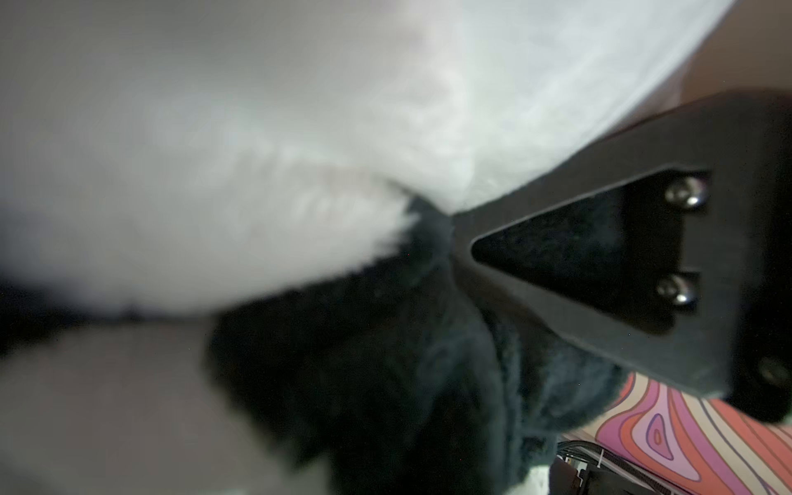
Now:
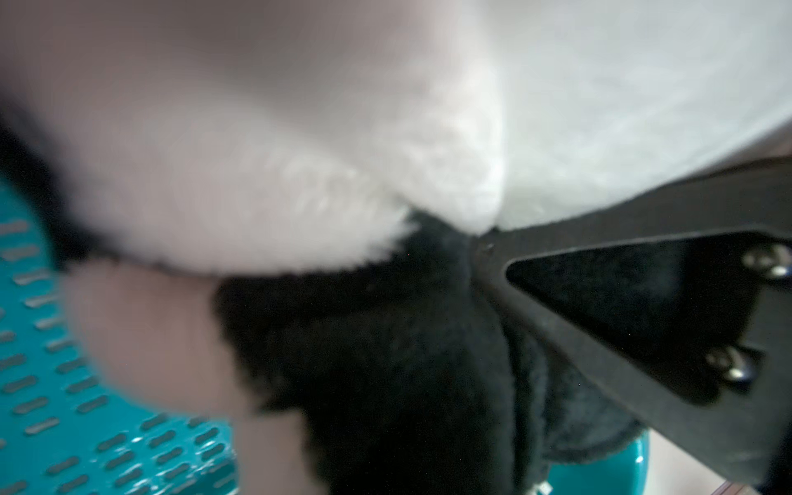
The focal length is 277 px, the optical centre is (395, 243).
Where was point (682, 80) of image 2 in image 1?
moved
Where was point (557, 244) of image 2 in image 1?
moved
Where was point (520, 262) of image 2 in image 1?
moved
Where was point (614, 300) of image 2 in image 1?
moved
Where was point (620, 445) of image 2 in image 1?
moved
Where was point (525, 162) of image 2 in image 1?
moved
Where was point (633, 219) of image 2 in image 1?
moved
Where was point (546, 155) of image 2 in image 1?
moved
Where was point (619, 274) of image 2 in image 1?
moved
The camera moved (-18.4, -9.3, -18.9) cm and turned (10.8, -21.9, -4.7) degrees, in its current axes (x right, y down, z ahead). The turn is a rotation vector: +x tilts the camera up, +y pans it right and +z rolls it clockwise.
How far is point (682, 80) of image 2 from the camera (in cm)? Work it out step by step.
Same point in image 1: it moved, so can't triangulate
Estimated depth: about 4.8 cm
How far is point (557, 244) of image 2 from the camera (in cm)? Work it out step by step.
Same point in image 1: it moved, so can't triangulate
Estimated depth: about 7.1 cm
